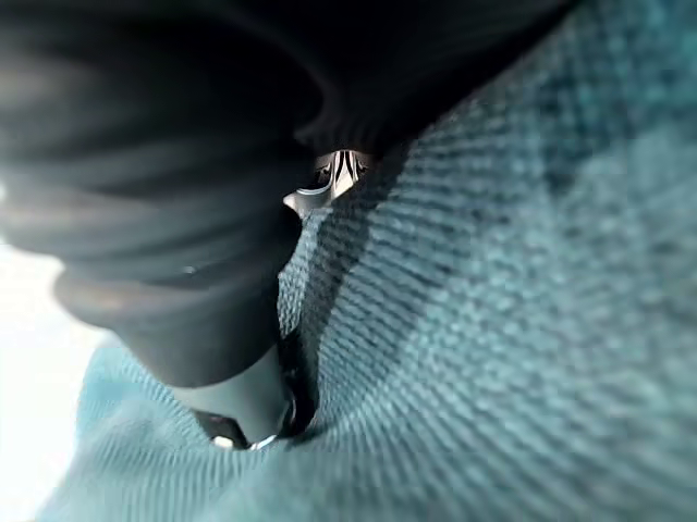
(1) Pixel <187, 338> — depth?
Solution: 69mm
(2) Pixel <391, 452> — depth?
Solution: 80mm
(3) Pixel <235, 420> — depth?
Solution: 91mm
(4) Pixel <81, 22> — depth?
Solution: 39mm
